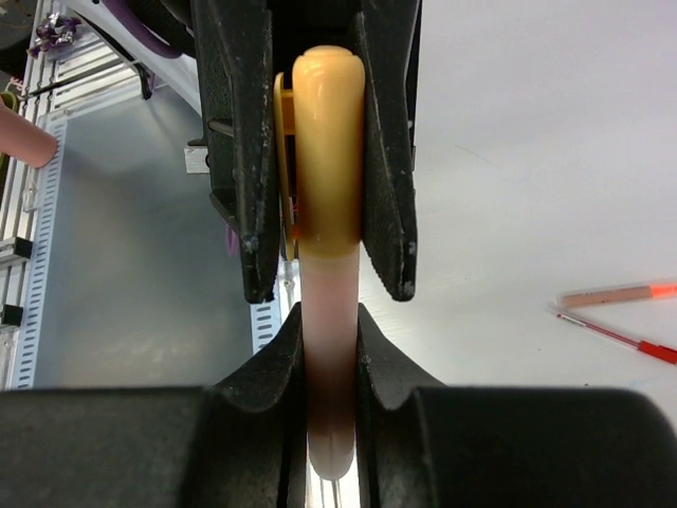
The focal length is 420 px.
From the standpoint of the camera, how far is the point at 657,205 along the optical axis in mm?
409

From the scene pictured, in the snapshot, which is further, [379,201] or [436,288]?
[436,288]

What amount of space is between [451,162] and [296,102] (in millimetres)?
441

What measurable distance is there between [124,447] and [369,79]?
0.252 ft

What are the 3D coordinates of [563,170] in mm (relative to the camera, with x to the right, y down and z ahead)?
(247, -91, 447)

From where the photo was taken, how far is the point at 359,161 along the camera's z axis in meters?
0.085

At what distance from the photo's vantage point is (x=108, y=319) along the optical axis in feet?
1.851

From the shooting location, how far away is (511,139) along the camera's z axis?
47.5 cm

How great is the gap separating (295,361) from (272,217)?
3.7cm

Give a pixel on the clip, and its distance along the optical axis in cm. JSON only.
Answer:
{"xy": [284, 159], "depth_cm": 8.3}

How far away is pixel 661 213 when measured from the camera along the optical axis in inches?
16.01

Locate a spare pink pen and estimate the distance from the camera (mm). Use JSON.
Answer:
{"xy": [619, 293], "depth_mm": 395}

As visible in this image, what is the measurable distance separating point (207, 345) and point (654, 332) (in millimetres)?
473

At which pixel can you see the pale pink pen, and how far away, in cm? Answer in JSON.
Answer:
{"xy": [330, 403], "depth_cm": 11.0}

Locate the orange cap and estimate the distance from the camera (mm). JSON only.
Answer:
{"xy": [328, 149], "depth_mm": 81}

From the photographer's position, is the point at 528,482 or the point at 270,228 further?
the point at 270,228

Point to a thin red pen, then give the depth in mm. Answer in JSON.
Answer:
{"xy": [625, 341], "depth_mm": 382}

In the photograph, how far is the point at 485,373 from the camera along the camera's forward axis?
41.0 centimetres

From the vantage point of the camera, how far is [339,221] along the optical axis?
88 millimetres

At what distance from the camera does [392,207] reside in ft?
0.236

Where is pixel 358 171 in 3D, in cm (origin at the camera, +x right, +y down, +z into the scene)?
(0.4, -1.7, 8.5)

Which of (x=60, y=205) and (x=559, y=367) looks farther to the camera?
(x=60, y=205)
